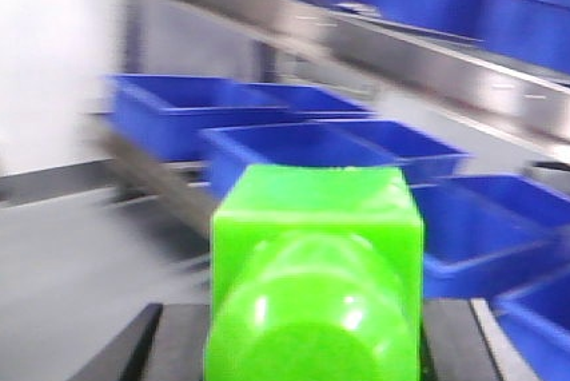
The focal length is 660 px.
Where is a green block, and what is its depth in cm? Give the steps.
Position in the image: (315, 253)
Opposite edges: (209, 334), (420, 339)
Size in the image = sqrt((420 - 209)**2 + (339 - 334)**2) = 211 px
Actual size ~ 2.8 cm
Distance from the camera = focal length * actual size / size in the image = 660 * 2.8 / 211 = 8.8 cm
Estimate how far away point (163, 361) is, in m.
0.096
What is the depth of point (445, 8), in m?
1.732
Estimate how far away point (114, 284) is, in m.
1.935
